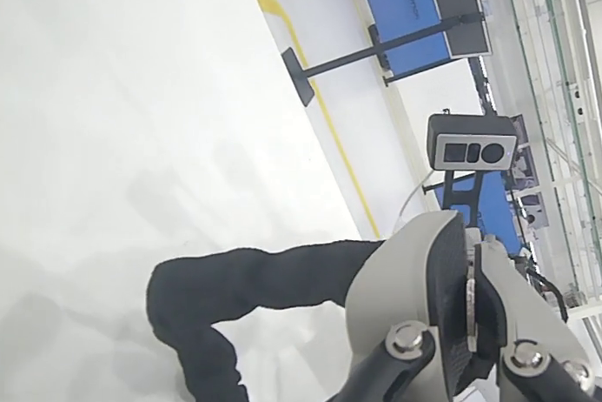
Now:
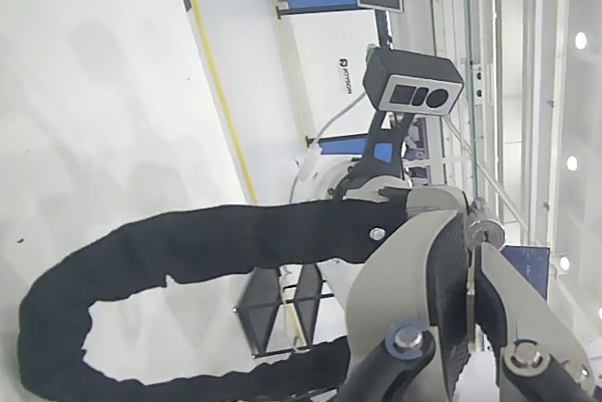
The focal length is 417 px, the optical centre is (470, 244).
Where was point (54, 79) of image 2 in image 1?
[202, 183]
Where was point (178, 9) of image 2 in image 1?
[294, 102]
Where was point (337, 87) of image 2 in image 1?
hidden
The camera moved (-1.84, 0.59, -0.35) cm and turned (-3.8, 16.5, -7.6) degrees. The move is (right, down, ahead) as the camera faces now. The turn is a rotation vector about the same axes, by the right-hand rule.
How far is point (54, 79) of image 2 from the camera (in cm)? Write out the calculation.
In image 1: (202, 183)
Lens distortion: too large to triangulate
Estimated depth ≈ 25.8 cm
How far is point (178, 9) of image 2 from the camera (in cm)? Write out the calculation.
In image 1: (294, 102)
Lens distortion: too large to triangulate
Estimated depth ≈ 45.7 cm
